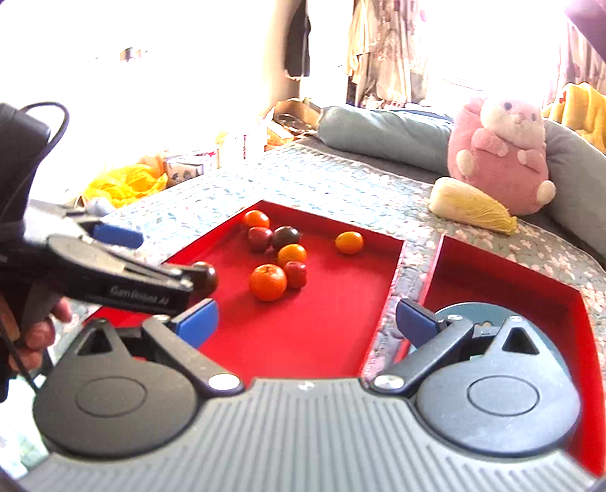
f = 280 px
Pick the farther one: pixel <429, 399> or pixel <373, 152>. pixel <373, 152>
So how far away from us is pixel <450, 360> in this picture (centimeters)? 6.9 centimeters
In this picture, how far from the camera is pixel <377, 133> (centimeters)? 79.8 centimeters
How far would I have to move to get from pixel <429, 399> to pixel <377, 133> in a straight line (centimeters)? 84.3 centimeters
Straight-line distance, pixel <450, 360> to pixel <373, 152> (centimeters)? 82.2 centimeters
